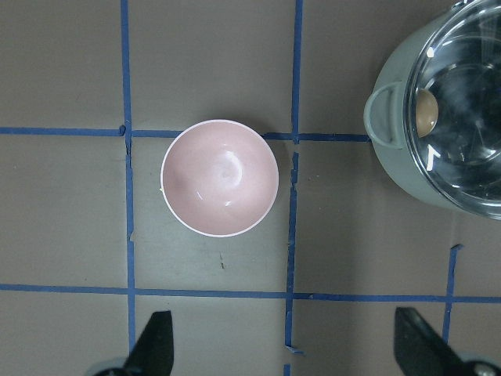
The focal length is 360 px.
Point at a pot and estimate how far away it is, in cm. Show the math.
Position in the image: (432, 113)
Endpoints: (432, 21), (432, 204)
Span in pixels = 204 - 21 = 183 px
Real span ≈ 20.2 cm
Depth = focal length × real span / span in pixels = 360 × 20.2 / 183 = 39.7 cm
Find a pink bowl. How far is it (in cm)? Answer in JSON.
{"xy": [220, 170], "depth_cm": 50.9}
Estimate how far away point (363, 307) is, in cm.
54.1
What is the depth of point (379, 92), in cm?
39.2
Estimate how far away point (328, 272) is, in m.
0.535
